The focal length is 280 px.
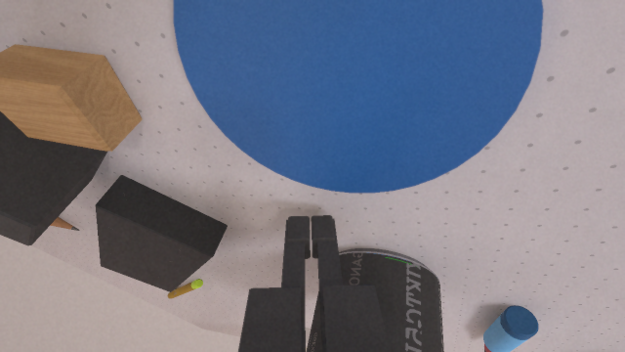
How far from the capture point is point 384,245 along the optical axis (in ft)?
0.527

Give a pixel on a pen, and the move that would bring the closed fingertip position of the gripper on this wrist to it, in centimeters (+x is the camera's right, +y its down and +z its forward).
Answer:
(186, 288), offset (-14.5, 10.6, 18.7)

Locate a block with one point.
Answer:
(65,97)

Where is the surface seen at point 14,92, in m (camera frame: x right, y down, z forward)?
(-0.097, -0.027, 0.092)

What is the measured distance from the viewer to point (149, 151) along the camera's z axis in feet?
0.461

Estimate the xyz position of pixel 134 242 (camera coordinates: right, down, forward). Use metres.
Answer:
(-0.117, 0.044, 0.185)

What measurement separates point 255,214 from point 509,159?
0.414 ft

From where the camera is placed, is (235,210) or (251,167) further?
(235,210)

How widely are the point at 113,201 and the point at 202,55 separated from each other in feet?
0.380

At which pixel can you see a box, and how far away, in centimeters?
(153,235), 16.5 centimeters

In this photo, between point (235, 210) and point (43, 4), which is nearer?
point (43, 4)

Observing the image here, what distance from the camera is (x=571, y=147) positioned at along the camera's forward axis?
8.7cm

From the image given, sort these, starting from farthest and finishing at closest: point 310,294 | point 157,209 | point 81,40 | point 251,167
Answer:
1. point 310,294
2. point 157,209
3. point 251,167
4. point 81,40

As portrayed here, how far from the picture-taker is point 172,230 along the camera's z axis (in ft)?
0.545

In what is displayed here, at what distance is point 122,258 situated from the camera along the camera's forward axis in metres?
0.223

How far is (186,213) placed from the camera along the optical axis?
17.5cm

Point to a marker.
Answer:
(510, 330)

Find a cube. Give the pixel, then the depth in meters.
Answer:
(39, 181), 0.125 meters

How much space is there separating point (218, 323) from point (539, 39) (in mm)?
595

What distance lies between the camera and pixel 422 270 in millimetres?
157

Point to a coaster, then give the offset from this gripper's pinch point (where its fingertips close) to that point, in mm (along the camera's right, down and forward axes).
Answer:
(359, 82), offset (15, -51, -57)

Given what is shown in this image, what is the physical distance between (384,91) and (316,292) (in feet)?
0.707

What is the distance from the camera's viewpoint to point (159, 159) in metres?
0.145
